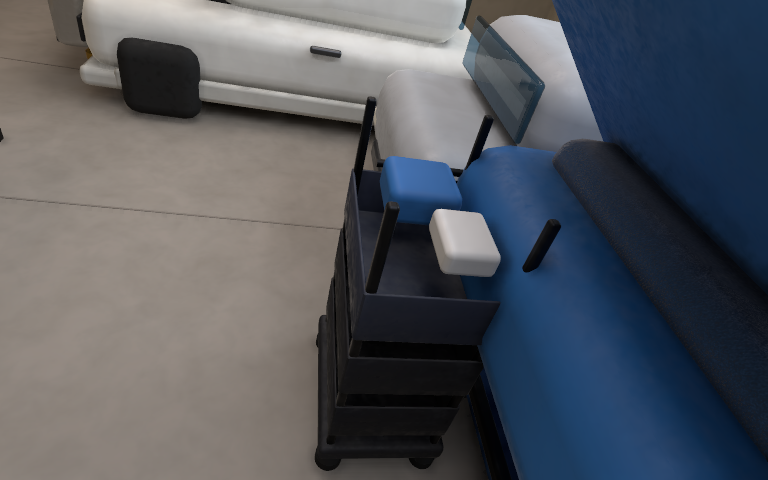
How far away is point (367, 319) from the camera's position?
1.164 m

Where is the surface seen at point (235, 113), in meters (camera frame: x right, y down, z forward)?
(-1.163, -0.991, 3.579)

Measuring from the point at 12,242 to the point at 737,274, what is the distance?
2790mm

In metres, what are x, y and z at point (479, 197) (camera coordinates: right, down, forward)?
(0.294, -0.131, 1.408)

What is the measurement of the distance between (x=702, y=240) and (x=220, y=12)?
3.139 meters

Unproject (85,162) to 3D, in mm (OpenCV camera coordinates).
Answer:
(-1789, -464, 2738)

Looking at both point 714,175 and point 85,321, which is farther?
point 85,321

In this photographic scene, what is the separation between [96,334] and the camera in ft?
6.213

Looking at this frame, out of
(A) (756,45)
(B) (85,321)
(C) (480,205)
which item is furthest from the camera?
(B) (85,321)

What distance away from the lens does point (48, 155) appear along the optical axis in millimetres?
2717

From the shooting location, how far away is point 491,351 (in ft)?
3.954

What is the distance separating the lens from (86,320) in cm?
193.4

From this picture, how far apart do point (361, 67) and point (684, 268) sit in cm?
276.1

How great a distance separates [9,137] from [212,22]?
1.426m

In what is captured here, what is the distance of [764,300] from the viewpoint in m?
0.931

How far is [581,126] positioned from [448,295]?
1.115 m

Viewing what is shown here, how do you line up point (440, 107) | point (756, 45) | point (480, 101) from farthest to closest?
point (480, 101), point (440, 107), point (756, 45)

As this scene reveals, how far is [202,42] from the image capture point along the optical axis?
3.061 meters

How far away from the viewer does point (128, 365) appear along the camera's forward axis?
181.9 centimetres

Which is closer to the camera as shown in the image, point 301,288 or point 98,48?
point 301,288

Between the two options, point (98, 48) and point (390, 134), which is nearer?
point (390, 134)

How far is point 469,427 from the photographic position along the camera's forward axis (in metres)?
1.917

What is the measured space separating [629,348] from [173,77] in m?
3.177
